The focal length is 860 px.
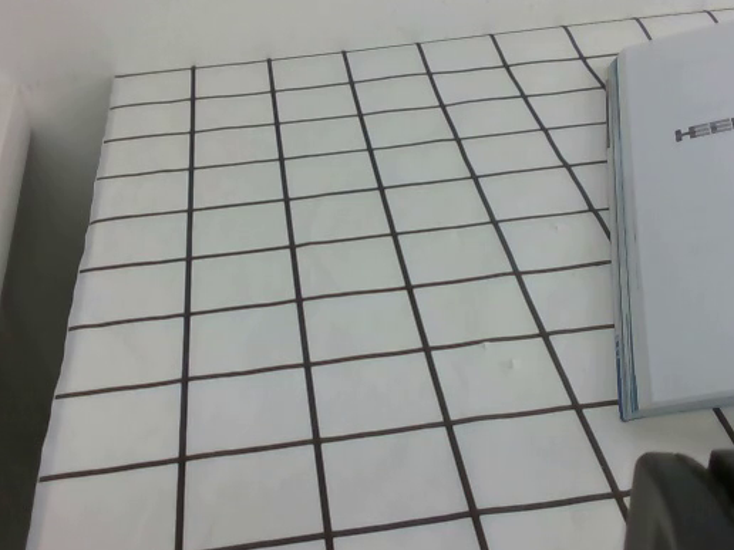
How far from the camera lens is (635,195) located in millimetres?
396

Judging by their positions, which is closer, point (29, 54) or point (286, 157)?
point (286, 157)

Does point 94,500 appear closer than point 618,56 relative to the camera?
Yes

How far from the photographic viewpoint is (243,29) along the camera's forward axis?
495 mm

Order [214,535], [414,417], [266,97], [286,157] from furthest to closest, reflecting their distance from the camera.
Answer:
[266,97] > [286,157] > [414,417] > [214,535]

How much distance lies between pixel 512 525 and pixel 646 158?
0.21 metres

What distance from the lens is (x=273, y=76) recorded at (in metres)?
0.49

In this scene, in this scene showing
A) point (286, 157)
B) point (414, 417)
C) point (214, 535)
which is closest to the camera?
point (214, 535)

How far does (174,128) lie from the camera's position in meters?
0.45

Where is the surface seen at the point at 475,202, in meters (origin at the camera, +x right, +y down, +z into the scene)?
(0.050, -0.034, 0.398)

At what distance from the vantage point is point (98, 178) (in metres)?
0.42

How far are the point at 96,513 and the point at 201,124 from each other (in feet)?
0.78

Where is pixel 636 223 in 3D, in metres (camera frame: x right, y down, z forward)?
(0.119, -0.022, 0.382)

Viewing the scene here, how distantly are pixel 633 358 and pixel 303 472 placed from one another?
13.0 cm

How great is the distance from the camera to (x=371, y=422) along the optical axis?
303 mm

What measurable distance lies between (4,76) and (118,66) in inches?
2.46

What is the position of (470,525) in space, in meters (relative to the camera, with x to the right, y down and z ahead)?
(0.033, 0.079, 0.271)

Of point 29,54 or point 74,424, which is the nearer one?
point 74,424

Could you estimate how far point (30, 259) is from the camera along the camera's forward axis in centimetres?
56.4

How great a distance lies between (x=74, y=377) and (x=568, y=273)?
0.20m

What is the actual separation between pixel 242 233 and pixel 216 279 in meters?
0.03

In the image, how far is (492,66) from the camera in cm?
49.5

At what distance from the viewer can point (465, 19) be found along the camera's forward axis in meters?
0.52
